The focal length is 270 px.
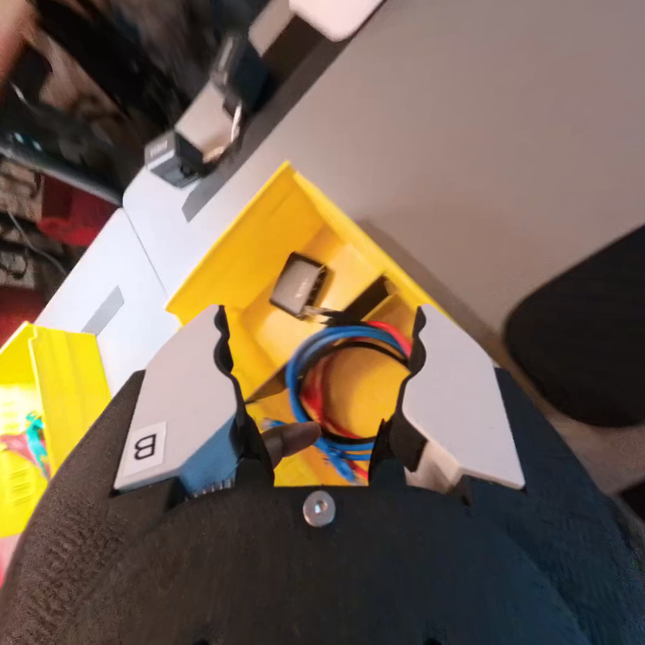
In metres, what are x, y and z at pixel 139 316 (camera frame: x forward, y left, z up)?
(0.493, 0.334, 0.011)

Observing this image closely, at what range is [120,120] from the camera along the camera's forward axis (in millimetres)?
1843

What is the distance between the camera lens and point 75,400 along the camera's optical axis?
44.5cm

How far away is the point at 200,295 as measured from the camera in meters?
0.324

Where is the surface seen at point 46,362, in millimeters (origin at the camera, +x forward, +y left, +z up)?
(441, 450, -65)

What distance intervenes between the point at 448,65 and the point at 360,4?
0.568 feet

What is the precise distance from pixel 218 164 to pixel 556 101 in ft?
1.459

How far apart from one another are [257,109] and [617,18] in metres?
0.422

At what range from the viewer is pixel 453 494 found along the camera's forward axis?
6.2 centimetres

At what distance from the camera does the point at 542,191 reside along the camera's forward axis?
0.265m

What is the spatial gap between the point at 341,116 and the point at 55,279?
105.06 inches

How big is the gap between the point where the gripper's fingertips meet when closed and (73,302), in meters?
0.696

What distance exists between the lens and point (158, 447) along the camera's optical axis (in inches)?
2.50

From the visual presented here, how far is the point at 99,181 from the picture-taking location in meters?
0.512

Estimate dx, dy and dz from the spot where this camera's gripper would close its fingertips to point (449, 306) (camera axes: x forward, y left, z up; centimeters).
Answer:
(14.3, -13.5, 0.8)

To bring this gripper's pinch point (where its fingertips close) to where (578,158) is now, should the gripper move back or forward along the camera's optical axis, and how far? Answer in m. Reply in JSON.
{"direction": "forward", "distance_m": 0.113}

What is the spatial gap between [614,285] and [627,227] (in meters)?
0.062

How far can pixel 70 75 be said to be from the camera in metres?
2.185

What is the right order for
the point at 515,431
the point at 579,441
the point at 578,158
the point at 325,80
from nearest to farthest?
the point at 515,431, the point at 579,441, the point at 578,158, the point at 325,80

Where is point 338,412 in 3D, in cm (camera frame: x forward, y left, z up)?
(31.8, -1.9, -10.6)

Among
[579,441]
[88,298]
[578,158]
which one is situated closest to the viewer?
[579,441]

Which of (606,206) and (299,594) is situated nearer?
(299,594)

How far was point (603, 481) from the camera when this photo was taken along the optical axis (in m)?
0.225

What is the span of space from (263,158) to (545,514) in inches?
18.84

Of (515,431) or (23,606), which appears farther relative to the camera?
(515,431)

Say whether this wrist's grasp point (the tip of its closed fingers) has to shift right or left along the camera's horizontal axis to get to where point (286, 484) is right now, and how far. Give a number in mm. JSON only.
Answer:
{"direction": "left", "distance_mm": 34}
